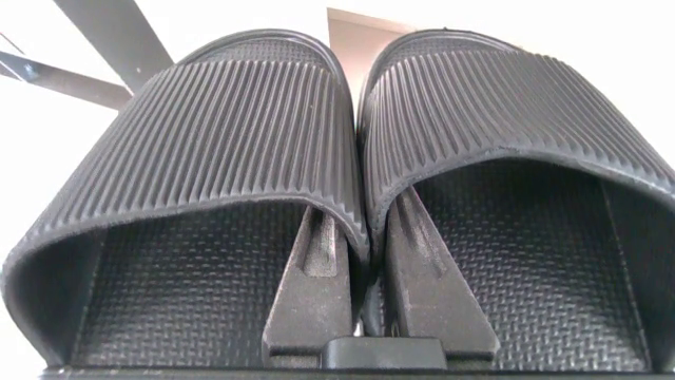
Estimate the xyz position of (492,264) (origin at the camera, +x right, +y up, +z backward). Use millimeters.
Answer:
(49, -24, -109)

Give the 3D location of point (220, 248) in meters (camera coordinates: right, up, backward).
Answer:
(-0.037, -0.019, -0.111)

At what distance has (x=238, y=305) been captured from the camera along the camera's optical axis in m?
0.103

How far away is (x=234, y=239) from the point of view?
4.42 inches

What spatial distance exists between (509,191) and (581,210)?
0.077 feet

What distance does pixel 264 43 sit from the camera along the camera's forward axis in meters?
0.126

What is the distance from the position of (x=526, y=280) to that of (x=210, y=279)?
0.319ft

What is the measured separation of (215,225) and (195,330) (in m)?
0.032

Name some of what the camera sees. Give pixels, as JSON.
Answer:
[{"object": "black slippers", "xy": [253, 126]}]

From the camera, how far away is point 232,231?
113 mm

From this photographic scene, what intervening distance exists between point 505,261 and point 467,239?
0.013m

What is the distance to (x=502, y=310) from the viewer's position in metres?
0.101

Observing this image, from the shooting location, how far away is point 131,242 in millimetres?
107

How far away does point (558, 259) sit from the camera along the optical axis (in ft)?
0.352

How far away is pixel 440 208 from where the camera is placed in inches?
4.56
